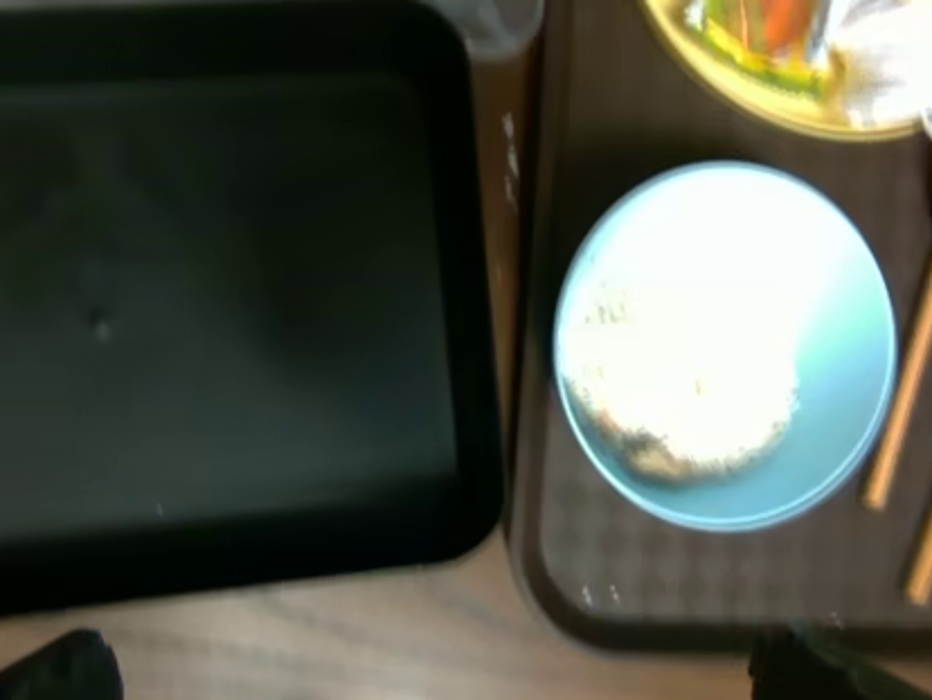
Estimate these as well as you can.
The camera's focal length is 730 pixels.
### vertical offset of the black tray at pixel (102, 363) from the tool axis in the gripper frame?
Go 2.9cm down.

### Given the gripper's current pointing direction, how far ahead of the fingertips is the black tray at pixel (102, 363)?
About 17.0cm.

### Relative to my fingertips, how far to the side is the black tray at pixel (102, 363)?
For the black tray at pixel (102, 363): 11.7cm left.

